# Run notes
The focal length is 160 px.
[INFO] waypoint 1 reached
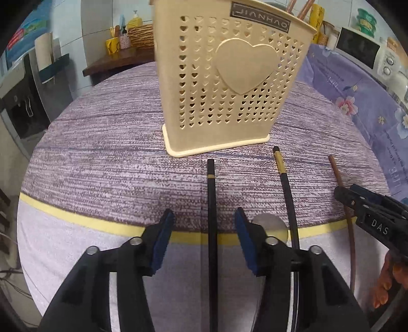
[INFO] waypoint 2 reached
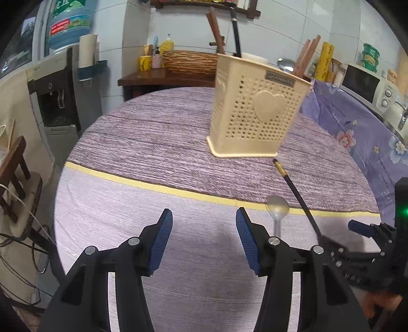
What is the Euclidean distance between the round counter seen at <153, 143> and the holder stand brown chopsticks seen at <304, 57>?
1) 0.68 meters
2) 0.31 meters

2)

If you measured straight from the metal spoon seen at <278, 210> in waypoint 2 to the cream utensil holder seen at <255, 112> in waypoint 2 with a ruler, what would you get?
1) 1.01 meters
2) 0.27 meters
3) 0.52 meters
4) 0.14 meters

4)

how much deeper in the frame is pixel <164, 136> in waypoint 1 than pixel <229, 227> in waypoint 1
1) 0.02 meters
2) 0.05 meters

2)

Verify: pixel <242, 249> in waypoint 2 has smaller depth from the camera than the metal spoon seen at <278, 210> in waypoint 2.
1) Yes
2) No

1)

